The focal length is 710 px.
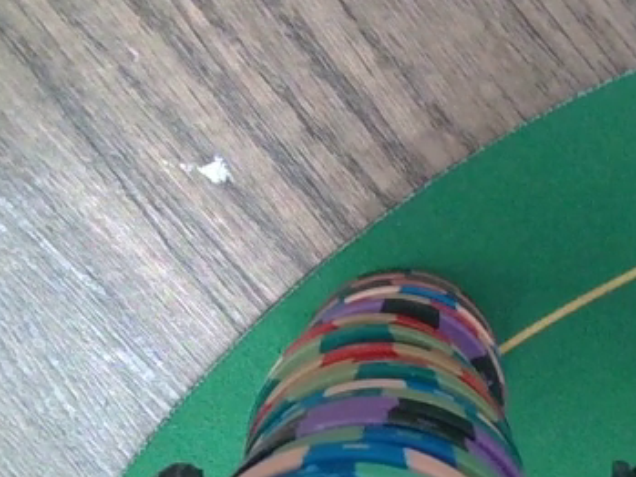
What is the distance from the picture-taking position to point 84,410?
0.15 m

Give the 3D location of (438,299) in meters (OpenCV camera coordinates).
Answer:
(0.022, 0.011, 0.125)

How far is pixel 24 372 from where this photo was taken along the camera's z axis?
0.497ft

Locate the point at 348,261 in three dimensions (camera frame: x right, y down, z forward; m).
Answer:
(0.006, 0.004, 0.140)

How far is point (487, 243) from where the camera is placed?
137mm

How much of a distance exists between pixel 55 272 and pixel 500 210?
0.09m

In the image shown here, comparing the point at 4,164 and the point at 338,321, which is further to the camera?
the point at 4,164

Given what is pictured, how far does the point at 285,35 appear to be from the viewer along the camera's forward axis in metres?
0.14

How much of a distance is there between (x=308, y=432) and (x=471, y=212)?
0.230ft

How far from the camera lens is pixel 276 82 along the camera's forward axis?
0.454ft

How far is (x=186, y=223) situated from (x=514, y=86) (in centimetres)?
6.9

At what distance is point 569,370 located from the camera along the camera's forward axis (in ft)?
0.46

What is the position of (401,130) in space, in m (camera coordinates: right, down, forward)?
(0.016, -0.021, 0.138)

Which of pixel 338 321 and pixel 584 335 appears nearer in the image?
pixel 338 321

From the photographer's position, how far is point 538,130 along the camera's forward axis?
133 mm

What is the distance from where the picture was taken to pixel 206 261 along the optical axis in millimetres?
145

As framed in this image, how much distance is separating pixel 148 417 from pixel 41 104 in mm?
66

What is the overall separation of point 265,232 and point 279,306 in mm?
15

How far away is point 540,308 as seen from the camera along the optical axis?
0.452ft

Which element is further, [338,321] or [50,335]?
[50,335]
